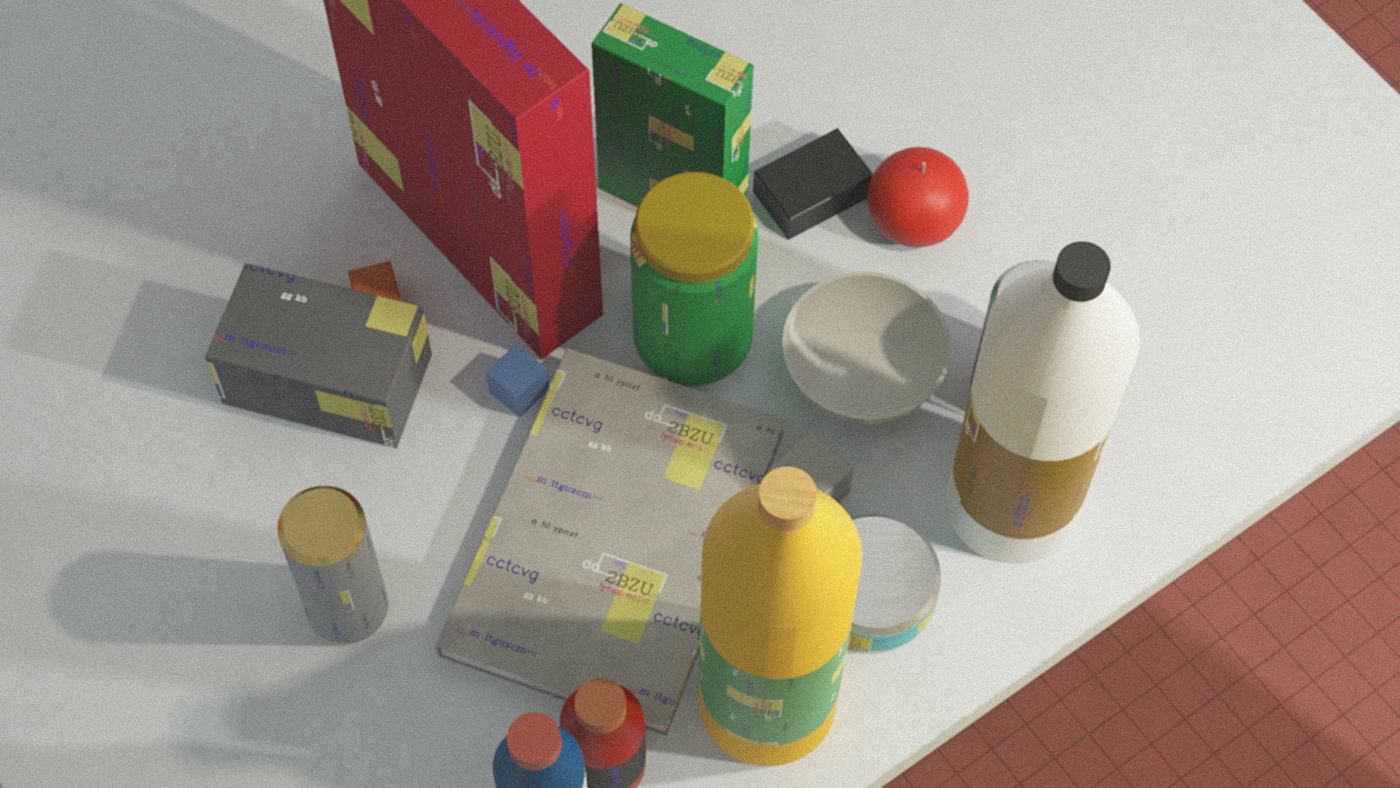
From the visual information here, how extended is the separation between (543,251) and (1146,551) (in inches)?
17.39

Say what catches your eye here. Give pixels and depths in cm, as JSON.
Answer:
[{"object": "jar", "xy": [693, 278], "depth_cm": 148.2}, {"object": "can", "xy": [892, 584], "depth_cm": 150.5}]

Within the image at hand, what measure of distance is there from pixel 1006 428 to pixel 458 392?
404 mm

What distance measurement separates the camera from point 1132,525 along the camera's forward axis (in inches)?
61.58

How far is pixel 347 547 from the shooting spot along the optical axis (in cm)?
140.7

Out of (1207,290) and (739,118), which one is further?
(1207,290)

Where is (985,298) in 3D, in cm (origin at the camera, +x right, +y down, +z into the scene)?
(19.8, -6.6, 164.3)

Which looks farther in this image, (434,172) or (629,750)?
(434,172)

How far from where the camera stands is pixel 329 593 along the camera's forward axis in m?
1.442

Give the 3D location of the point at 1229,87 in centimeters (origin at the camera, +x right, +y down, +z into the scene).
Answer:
(38.7, -22.4, 172.7)

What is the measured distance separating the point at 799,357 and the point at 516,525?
22.5cm

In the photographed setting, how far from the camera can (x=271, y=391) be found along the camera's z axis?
5.115ft

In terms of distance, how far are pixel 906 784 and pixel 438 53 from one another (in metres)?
1.103

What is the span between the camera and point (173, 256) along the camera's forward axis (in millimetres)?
1653

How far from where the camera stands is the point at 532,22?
139.1 centimetres

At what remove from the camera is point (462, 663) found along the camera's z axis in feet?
4.968

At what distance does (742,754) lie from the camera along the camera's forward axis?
1475mm
